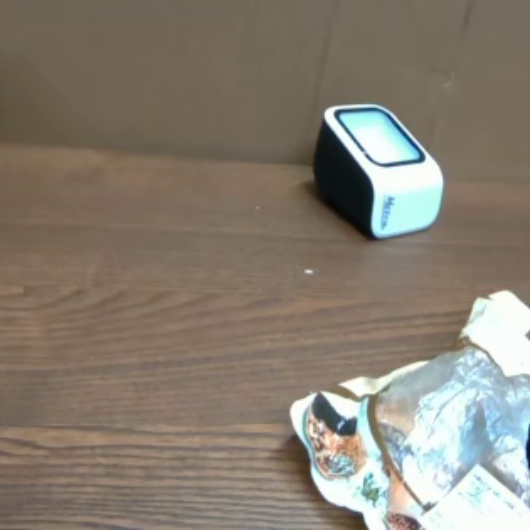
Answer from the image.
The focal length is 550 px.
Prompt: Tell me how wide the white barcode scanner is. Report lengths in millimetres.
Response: 143

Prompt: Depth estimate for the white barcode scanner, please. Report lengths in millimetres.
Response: 494

